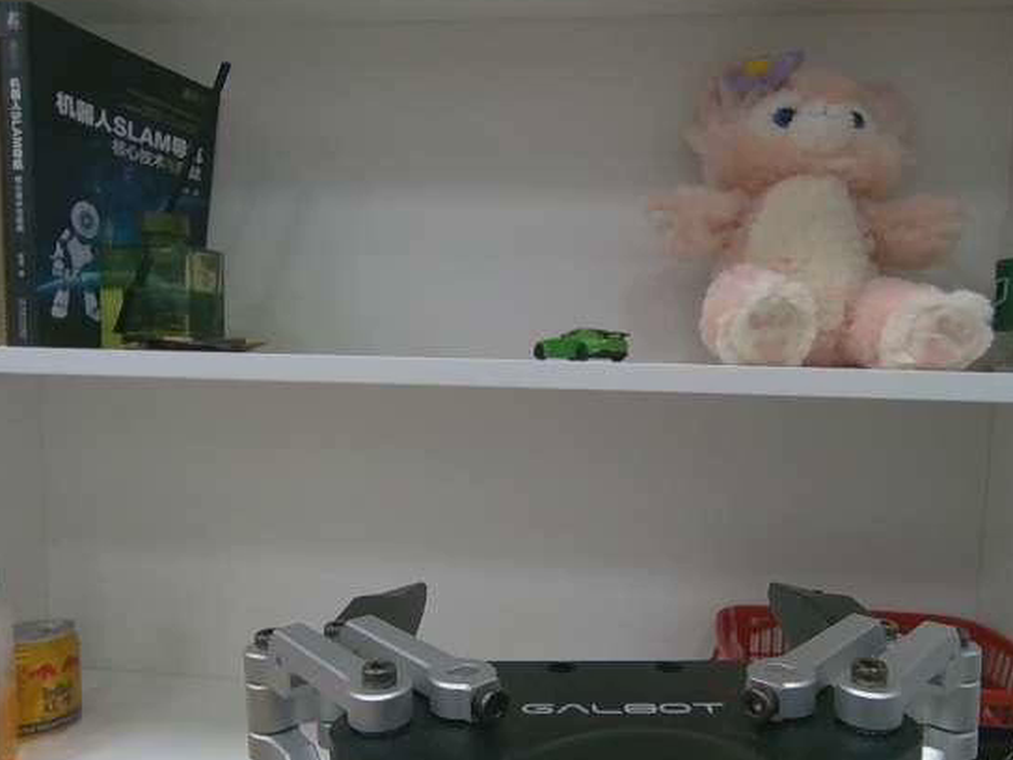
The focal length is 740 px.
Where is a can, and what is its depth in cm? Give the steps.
Pixel: (43, 673)
Opposite edges: (47, 619), (47, 731)
Apparent span = 731 - 619 = 112 px
True span ≈ 9.8 cm
Depth = focal length * true span / apparent span = 740 * 9.8 / 112 = 64.8 cm
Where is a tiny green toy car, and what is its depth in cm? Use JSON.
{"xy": [581, 345], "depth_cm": 53.1}
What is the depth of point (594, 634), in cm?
73.6
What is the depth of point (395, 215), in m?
0.717
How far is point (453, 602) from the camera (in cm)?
74.7
